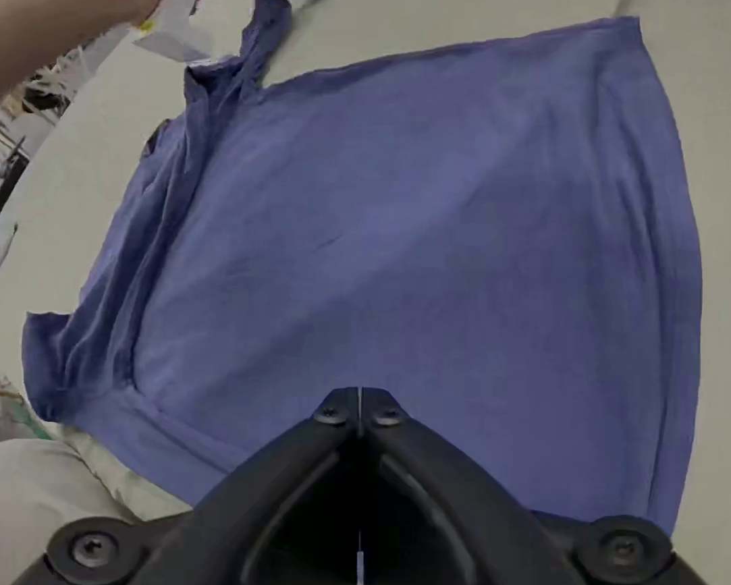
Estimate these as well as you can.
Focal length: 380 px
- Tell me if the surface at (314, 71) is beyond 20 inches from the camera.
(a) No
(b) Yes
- (a) No
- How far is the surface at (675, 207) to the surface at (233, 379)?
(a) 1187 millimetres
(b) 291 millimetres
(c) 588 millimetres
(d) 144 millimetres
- (b) 291 millimetres
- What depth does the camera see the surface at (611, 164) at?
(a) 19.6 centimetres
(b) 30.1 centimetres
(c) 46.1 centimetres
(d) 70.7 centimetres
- (a) 19.6 centimetres
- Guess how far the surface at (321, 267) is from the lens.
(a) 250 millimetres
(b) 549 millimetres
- (a) 250 millimetres
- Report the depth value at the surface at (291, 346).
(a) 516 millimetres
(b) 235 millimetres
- (b) 235 millimetres
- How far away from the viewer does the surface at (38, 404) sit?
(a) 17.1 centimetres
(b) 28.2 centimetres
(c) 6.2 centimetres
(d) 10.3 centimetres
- (b) 28.2 centimetres
